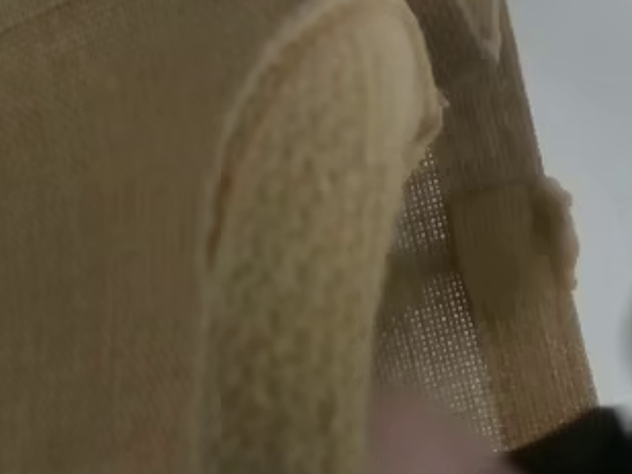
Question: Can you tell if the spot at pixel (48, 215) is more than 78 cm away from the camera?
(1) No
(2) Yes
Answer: (1) No

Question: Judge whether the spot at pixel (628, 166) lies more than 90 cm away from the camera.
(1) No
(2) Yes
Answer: (1) No

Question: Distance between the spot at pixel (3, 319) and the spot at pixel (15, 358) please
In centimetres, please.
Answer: 1.4 cm

